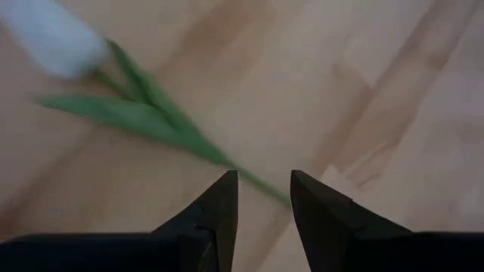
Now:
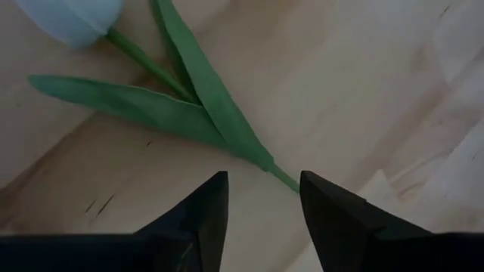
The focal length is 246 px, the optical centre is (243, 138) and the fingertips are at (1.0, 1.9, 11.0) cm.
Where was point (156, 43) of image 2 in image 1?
[123, 80]
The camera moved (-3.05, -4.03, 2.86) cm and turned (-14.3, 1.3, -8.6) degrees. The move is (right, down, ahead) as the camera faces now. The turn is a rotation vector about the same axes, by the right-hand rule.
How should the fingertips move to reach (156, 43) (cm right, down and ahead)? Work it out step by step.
Match in image 1: (123, 80)
Lens distortion: small
Without the rotation = (123, 80) rotated by (14.3, -1.3, 8.6) degrees = (119, -12)
Disparity in y = -12 - 43 = -55 px
Pixels from centre = -12 - 138 = -150 px
Depth = (focal length · move down - pixels from centre · move ahead) / disparity = (246 · (-4.03) - (-150) · 2.86) / (-55) = (-991.38 - (-429)) / (-55) = -562.38 / (-55) = 10.2 cm
Right of the camera = (x - centre x) · depth / focal length = (156 - 243) · 10.2 / 246 = -3.6 cm
Down from the camera = (y - centre y) · depth / focal length = (43 - 138) · 10.2 / 246 = -3.9 cm
From the fingertips = (right, down, depth) - fingertips = (-3.6, -3.9, 10.2) - (1.0, 1.9, 11.0) = (-4.6, -5.8, -0.8) cm
Between the fingers? no
